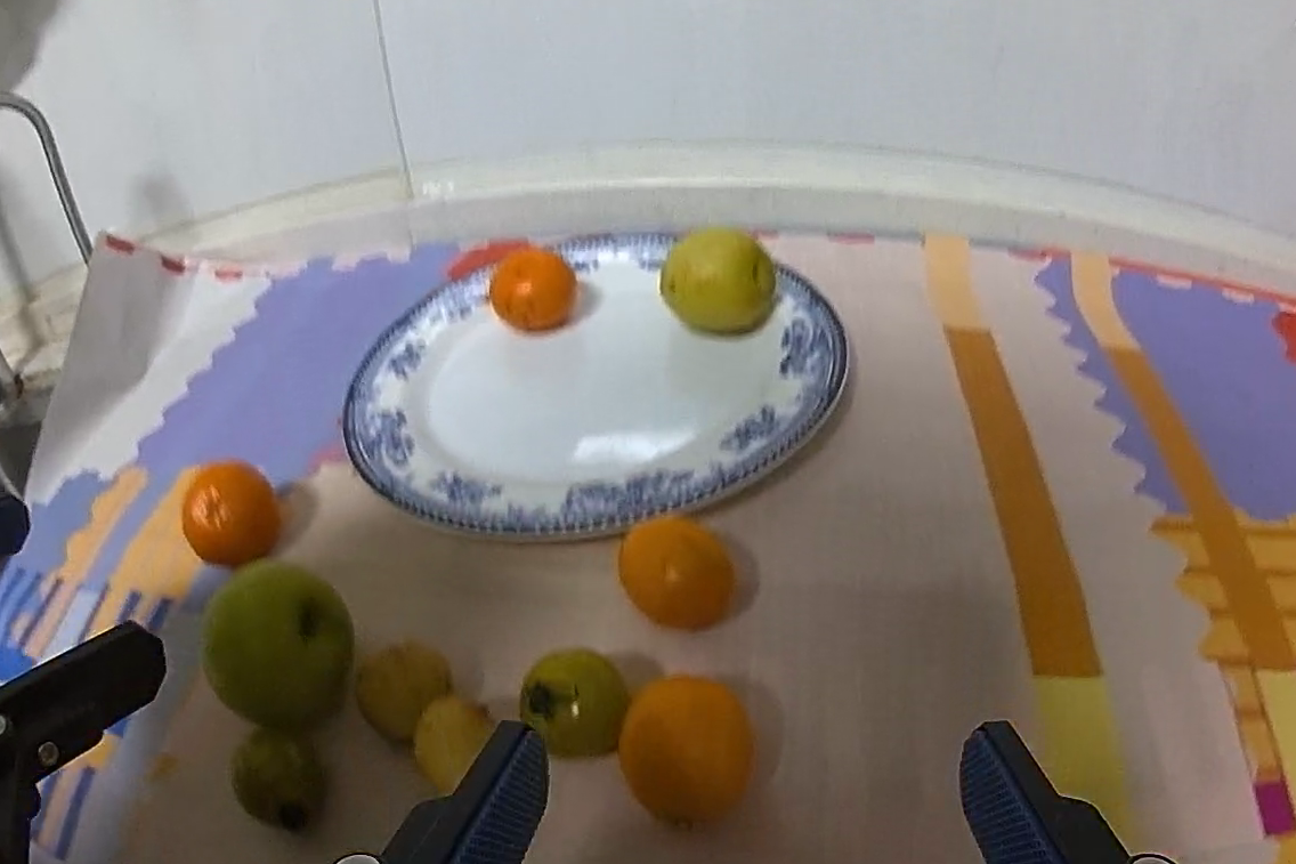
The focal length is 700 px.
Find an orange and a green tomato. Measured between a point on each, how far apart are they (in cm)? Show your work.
Orange: pixel (685, 749), depth ≈ 15.1 cm
Green tomato: pixel (574, 702), depth ≈ 16.1 cm
Gap across the image ≈ 2.9 cm
Depth gap = 16.1 − 15.1 = 1.0 cm
Total distance = √(gap across the image² + depth gap²) = √(2.9² + 1.0²) = 3.1 cm
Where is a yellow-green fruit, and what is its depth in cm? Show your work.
Position in the image: (719, 282)
Edges: (658, 281), (776, 281)
Apparent size = 776 − 658 = 118 px
Actual size ≈ 5.0 cm
Depth = focal length × actual size ÷ apparent size = 700 × 5.0 ÷ 118 = 29.7 cm
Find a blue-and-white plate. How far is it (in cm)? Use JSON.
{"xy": [401, 403], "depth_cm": 26.5}
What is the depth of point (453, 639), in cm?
19.9
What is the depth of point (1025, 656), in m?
0.20
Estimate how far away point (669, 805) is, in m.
0.15
